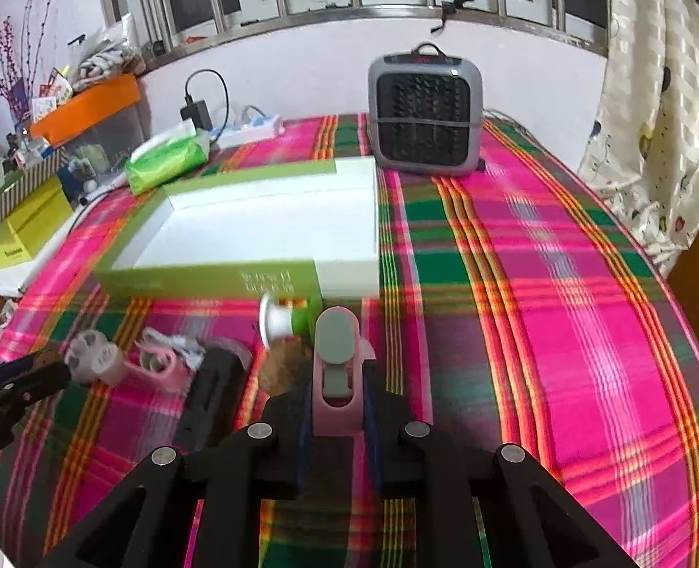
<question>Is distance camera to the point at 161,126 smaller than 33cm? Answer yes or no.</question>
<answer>no</answer>
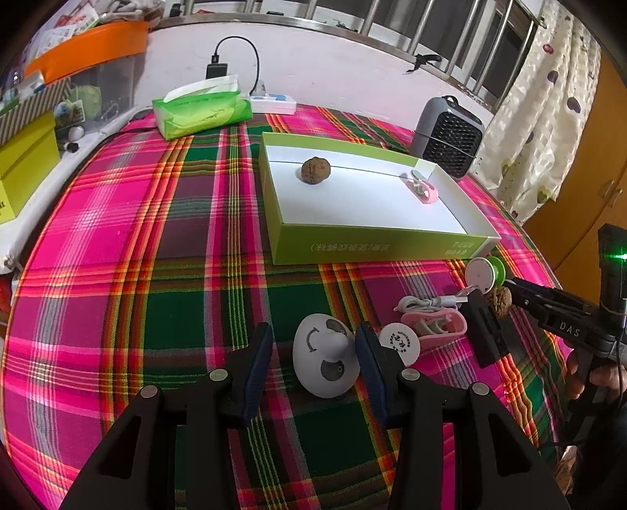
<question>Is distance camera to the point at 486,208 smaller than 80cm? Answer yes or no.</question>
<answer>yes</answer>
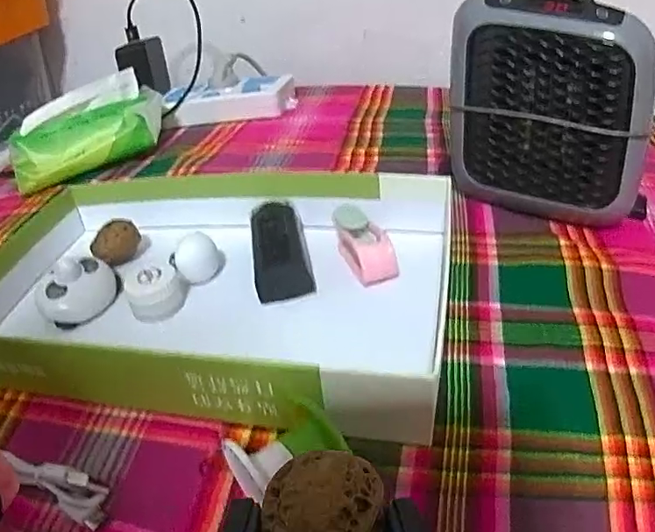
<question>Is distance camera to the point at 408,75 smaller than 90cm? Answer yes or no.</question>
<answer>yes</answer>
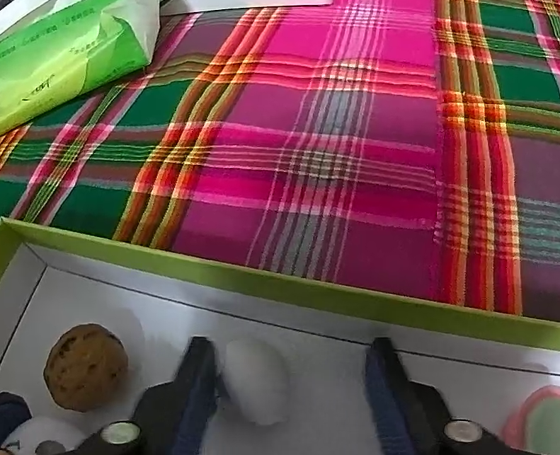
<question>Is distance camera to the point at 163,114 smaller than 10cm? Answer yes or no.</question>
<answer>no</answer>
